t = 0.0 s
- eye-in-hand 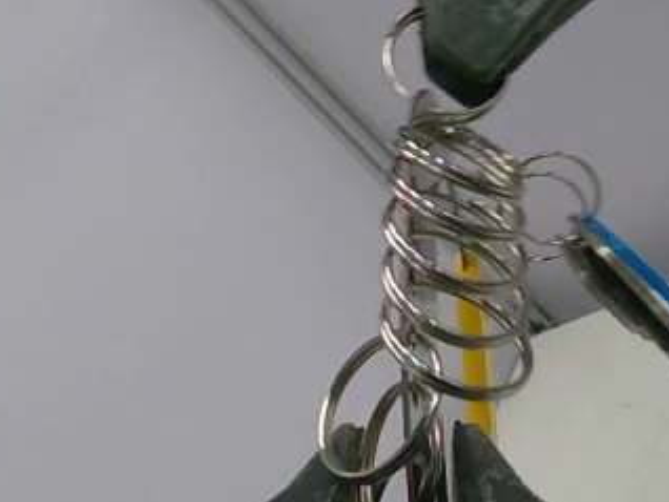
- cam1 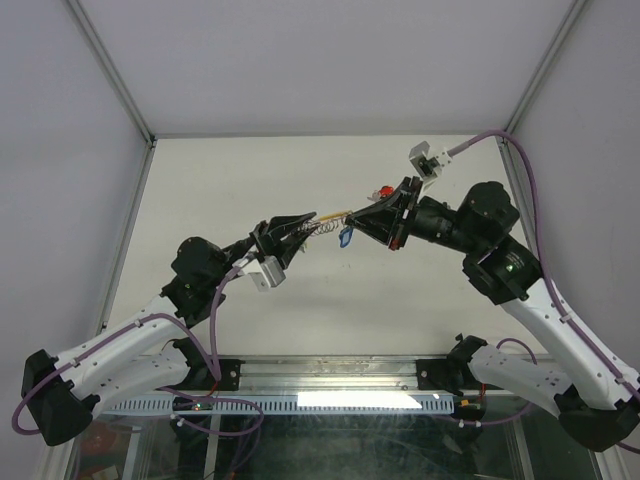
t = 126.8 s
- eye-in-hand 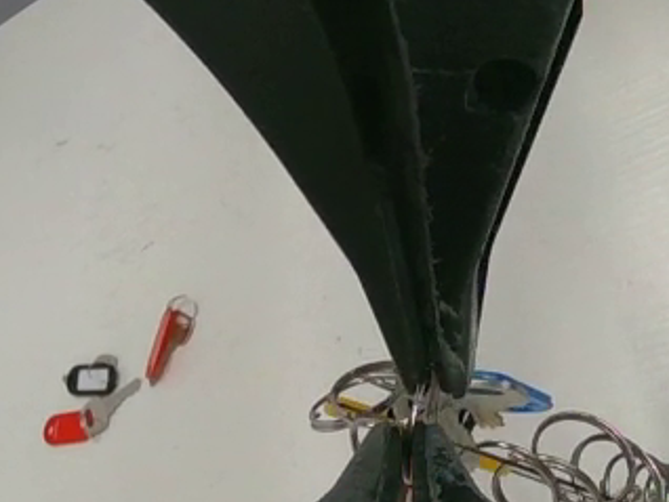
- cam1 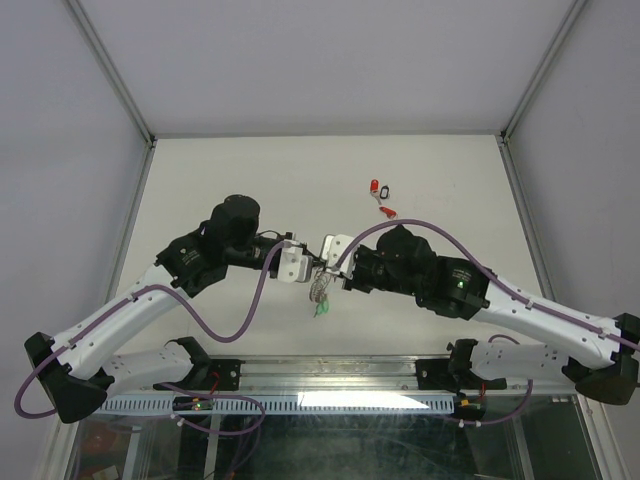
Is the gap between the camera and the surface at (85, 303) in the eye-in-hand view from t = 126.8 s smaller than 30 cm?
nope
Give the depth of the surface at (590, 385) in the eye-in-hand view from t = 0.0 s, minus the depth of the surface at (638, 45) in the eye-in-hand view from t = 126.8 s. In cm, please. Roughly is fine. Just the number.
35
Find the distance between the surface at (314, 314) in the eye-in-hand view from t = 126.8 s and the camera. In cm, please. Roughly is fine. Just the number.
50
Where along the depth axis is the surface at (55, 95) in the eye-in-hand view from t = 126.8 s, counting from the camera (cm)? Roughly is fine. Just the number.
72
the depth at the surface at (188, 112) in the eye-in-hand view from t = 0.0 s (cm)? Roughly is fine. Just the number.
87
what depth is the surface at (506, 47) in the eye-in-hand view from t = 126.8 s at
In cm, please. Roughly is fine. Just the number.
9
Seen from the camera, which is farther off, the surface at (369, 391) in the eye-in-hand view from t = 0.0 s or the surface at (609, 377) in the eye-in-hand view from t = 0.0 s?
surface at (369, 391) in the eye-in-hand view from t = 0.0 s
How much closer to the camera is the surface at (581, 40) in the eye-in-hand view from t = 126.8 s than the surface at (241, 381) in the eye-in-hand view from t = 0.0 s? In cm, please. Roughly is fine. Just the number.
33
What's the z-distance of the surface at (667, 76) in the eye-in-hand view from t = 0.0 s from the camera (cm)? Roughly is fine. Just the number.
74
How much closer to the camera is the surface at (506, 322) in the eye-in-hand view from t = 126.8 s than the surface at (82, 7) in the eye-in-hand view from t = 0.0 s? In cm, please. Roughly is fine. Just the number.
42
